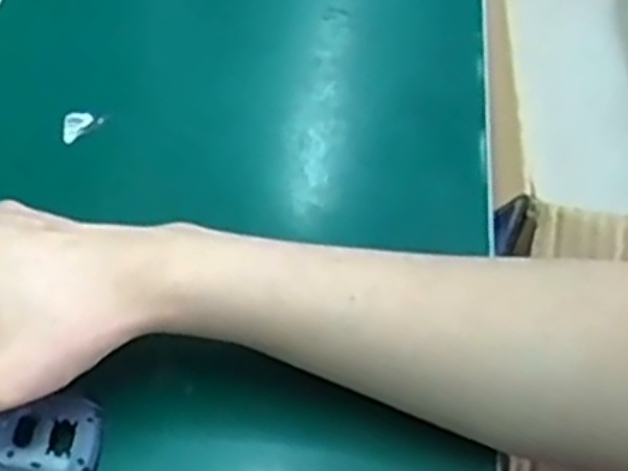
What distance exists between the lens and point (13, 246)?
342mm

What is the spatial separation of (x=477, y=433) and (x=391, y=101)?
0.21m

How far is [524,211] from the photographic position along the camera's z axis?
19.30 inches

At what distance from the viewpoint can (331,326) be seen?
0.36 metres

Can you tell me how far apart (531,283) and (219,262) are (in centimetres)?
11.9

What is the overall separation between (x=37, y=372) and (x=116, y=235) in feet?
0.20

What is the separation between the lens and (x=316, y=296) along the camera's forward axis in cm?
35.7

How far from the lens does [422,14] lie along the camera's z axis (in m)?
0.59

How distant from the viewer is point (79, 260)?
0.35 meters

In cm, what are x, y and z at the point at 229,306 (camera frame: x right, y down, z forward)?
(-3.3, 2.7, 35.2)

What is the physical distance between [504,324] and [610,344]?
3.7 centimetres

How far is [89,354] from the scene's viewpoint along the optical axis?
341mm

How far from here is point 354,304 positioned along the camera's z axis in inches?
14.16

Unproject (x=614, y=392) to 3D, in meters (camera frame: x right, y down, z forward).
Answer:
(0.106, 0.055, 0.359)

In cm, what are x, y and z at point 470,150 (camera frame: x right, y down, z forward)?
(7.9, -4.5, 49.4)

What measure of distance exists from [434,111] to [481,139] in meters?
0.03

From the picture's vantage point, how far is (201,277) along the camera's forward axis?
0.35m
